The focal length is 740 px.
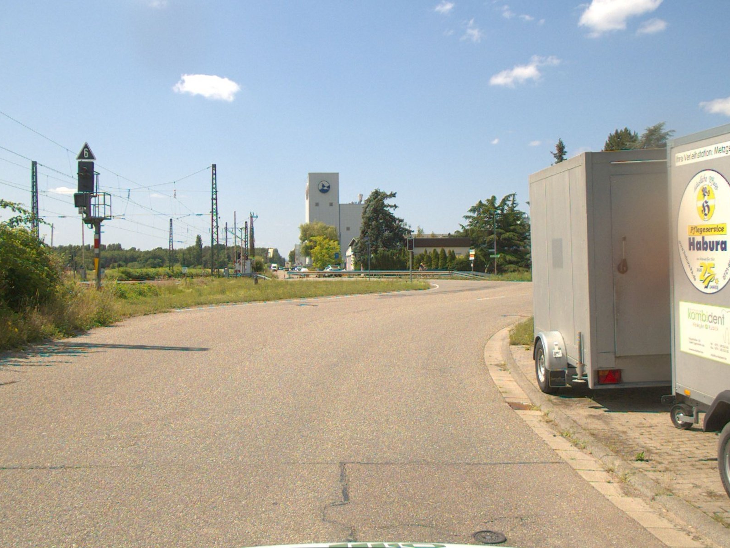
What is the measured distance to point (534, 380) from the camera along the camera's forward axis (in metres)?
9.66

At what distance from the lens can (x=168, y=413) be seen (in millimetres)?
7379

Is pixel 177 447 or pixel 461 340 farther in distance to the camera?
pixel 461 340

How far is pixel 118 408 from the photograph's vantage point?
760cm

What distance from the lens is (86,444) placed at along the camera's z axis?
615cm

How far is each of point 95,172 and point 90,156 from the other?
0.67 meters

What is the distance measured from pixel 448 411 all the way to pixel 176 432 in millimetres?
2871

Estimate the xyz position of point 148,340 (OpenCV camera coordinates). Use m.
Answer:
(-4.08, 1.20, 13.75)

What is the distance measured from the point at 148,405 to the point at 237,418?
1160 millimetres

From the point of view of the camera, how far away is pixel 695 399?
19.1 feet

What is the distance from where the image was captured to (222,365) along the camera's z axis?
10854 mm

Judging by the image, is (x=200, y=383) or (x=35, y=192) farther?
(x=35, y=192)

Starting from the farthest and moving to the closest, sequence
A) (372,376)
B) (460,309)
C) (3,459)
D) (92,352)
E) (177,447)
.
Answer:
(460,309)
(92,352)
(372,376)
(177,447)
(3,459)

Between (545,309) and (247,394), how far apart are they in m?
4.12

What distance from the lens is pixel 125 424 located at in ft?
22.9

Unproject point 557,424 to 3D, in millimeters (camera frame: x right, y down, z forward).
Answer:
(1871, 1397, 7215)

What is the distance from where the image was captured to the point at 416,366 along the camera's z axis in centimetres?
1105

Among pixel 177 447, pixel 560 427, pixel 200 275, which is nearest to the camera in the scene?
pixel 177 447

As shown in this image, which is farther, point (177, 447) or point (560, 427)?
point (560, 427)

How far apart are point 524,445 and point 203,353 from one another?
7006mm

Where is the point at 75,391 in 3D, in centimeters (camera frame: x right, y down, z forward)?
(-337, 130, 851)

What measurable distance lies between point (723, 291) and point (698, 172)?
860 millimetres

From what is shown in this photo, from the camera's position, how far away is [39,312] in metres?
14.4
